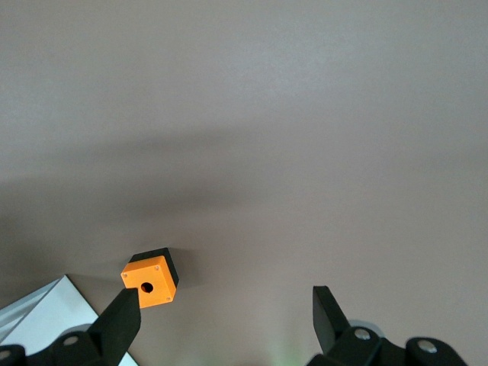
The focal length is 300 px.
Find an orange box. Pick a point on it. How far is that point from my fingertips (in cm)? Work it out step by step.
Where the fingertips would meet: pixel (226, 291), depth ≈ 16.4 cm
Orange box: pixel (149, 272), depth ≈ 50.6 cm
Ahead = object depth - fingertip depth = 50.6 - 16.4 = 34.2 cm
Right of the fingertips ≈ -15.4 cm
Down from the fingertips ≈ 9.2 cm
Total distance = sqrt(ahead^2 + right^2 + down^2) = sqrt(34.2^2 + (-15.4)^2 + 9.2^2) = 38.6 cm
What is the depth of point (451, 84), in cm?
48.7
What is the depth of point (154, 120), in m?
0.496
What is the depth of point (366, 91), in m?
0.489
